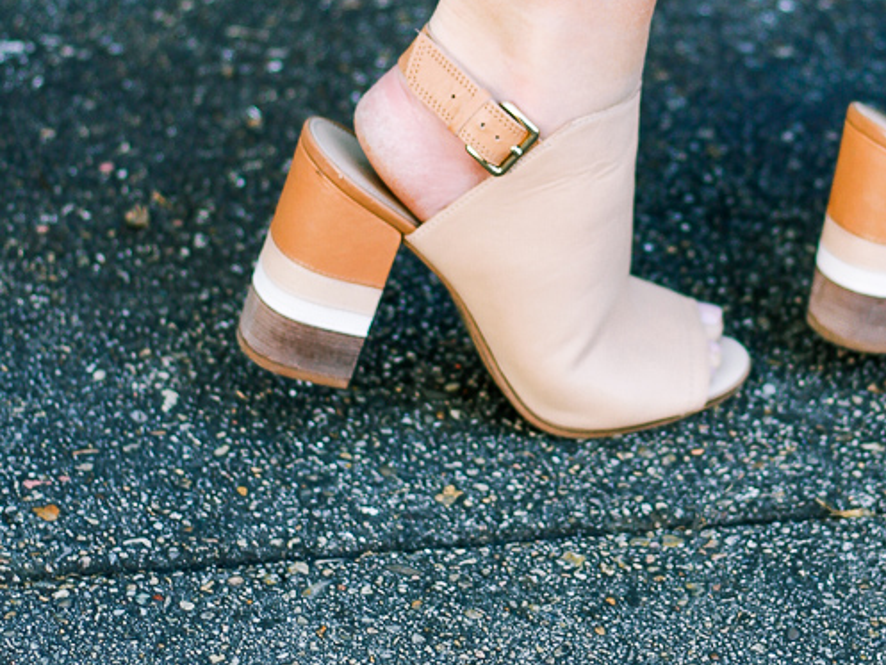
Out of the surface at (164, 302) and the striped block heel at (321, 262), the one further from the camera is the surface at (164, 302).
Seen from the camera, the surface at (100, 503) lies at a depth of 115.2 centimetres.
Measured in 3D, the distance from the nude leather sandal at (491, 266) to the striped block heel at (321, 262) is 7.6 centimetres.
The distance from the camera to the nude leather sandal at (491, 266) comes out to 113.1 centimetres.
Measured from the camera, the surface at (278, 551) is 113.2 centimetres away.
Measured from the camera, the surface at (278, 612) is 109.7 centimetres away.
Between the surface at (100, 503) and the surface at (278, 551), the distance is 9.0 centimetres.
